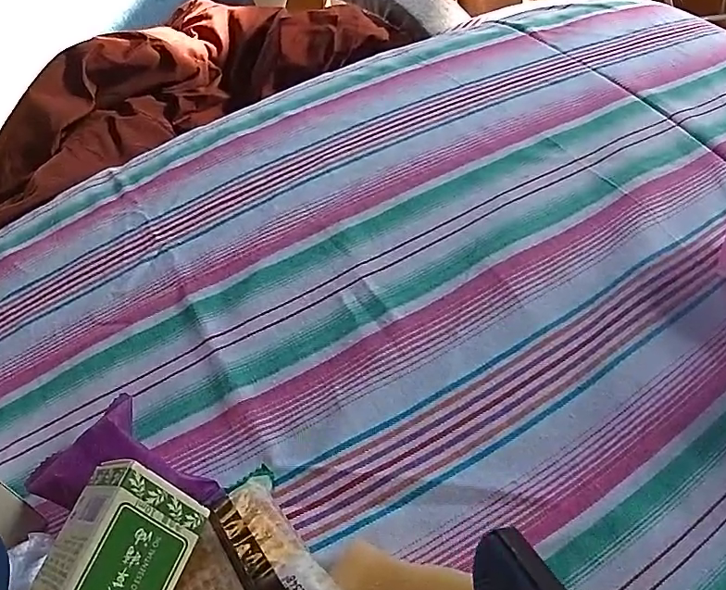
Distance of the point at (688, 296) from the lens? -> 23.7cm
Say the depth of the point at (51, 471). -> 17.9cm
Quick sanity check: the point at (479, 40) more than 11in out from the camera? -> Yes
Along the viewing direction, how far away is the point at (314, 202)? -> 30.2cm
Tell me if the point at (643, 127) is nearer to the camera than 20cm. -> No
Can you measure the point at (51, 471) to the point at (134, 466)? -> 6.1cm
